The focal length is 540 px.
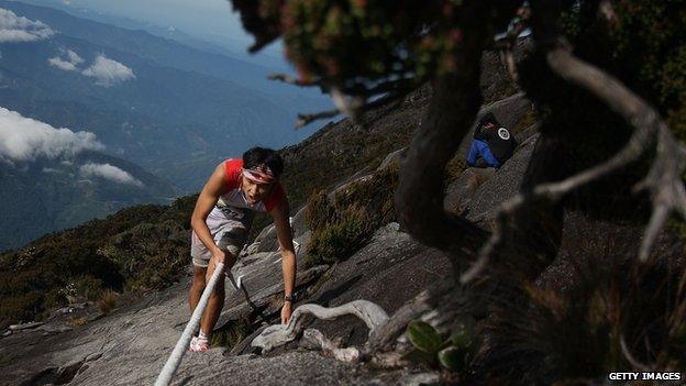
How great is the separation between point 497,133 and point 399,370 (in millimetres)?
7162

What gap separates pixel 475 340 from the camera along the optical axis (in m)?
3.63

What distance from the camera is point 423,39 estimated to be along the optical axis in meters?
2.21

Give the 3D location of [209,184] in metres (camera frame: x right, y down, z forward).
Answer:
(-1.37, -0.09, 5.54)

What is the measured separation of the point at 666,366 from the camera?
10.2 feet

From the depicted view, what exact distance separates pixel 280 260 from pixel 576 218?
628 cm

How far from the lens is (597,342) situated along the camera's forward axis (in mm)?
3117

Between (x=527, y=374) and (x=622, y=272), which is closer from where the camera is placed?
(x=527, y=374)

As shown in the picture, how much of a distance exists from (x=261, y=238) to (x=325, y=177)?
2785 centimetres

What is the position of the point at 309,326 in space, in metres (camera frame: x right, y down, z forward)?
(-0.37, 1.47, 5.96)

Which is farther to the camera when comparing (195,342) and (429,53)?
(195,342)

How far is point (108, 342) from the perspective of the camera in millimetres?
9703

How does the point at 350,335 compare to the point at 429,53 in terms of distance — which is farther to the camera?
the point at 350,335

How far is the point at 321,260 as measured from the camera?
9.20m

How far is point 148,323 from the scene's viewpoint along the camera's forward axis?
9852 millimetres

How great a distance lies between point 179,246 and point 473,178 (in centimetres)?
1235

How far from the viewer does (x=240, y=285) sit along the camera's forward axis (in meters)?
7.44

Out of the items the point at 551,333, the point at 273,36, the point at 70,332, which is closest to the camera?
the point at 273,36

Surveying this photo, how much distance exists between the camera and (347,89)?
2439 mm

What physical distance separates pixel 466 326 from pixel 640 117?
2098mm

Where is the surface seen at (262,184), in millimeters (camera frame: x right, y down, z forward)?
(-816, -89, 5457)

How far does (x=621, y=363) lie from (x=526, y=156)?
6.33m

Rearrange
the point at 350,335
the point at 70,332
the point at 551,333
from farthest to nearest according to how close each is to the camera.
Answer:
1. the point at 70,332
2. the point at 350,335
3. the point at 551,333
